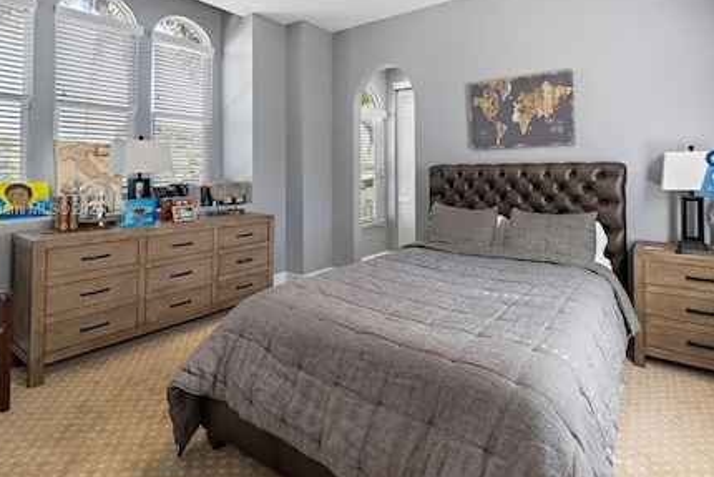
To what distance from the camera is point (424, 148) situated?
3908 mm

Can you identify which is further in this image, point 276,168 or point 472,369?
point 276,168

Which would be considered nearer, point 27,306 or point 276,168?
point 27,306

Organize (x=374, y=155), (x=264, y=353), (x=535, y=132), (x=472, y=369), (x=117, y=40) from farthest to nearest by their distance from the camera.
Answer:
1. (x=374, y=155)
2. (x=117, y=40)
3. (x=535, y=132)
4. (x=264, y=353)
5. (x=472, y=369)

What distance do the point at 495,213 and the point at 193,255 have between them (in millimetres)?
2479

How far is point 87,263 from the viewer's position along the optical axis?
297cm

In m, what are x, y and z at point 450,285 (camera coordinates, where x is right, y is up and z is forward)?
(0.52, -0.24, 2.07)

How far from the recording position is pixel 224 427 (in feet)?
6.38

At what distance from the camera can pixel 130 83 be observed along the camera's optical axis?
390 centimetres

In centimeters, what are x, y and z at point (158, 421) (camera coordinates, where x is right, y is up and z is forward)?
(-98, -93, 234)

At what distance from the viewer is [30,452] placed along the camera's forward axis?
218 cm

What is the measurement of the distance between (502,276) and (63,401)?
8.47 feet

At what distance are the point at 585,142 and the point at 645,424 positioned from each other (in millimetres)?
2054

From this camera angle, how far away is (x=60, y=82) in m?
3.50

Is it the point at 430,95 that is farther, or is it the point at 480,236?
the point at 430,95

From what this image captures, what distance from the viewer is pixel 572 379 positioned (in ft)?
3.85

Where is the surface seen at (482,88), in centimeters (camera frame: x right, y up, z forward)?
(118, 139, 340)

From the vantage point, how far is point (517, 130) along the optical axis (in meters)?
3.23

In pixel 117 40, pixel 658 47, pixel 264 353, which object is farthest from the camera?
pixel 117 40

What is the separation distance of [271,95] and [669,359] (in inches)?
170

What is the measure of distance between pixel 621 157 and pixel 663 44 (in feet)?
2.81

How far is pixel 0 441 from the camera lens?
7.55 feet

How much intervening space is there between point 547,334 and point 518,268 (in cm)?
105
